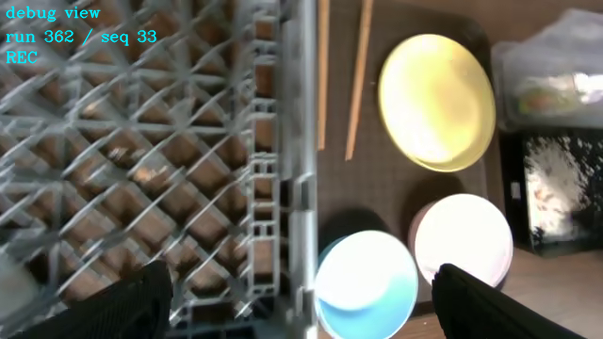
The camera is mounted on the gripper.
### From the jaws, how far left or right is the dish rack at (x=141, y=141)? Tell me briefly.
6.3 inches left.

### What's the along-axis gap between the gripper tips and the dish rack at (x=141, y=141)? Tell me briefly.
8.3 inches forward.

